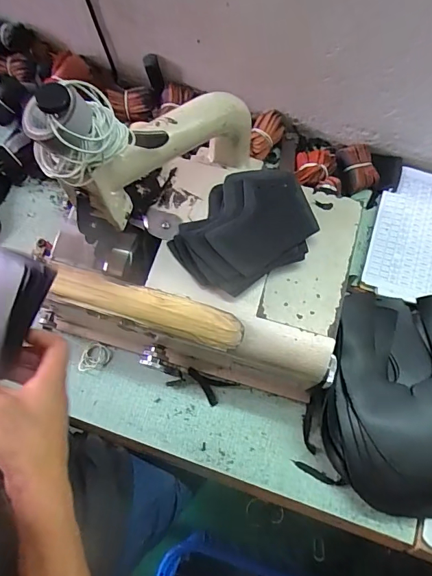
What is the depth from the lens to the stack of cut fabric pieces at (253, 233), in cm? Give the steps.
Edges: (176, 260), (302, 190)
Real size parallel to the image plane: about 16.7 cm
Apparent size = sqrt((302 - 176)^2 + (260 - 190)^2) = 144 px
Focal length: about 420 px
Depth = focal length * real size / apparent size = 420 * 16.7 / 144 = 48.7 cm
